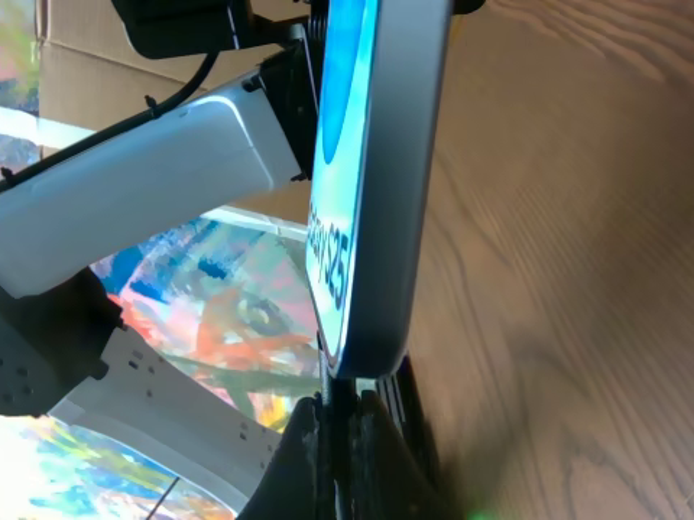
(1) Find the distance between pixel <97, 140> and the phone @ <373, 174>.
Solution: Approximately 25.3 cm.
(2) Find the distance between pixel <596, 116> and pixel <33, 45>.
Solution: Approximately 78.9 cm.
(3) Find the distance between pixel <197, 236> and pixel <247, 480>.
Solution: Approximately 64.9 cm.
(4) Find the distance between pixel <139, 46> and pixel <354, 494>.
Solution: Approximately 22.2 cm.
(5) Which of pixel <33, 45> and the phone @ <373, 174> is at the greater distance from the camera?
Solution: Pixel <33, 45>.
